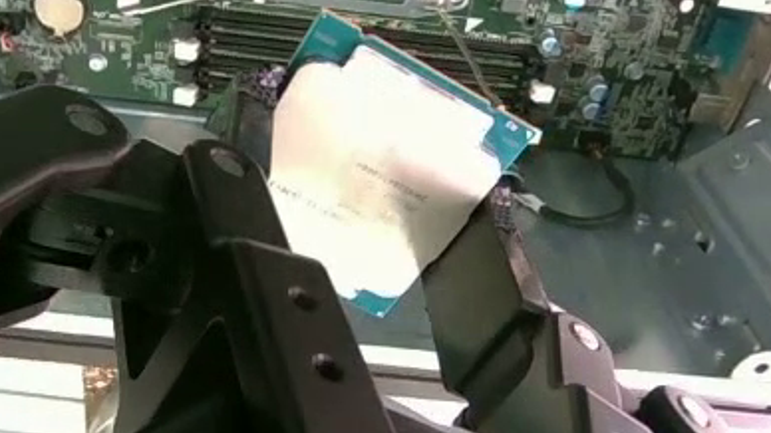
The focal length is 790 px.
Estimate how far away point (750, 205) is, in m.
0.267
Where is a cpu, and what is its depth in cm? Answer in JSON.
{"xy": [394, 157], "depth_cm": 14.6}
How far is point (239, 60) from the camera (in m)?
0.333
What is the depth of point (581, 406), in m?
0.099
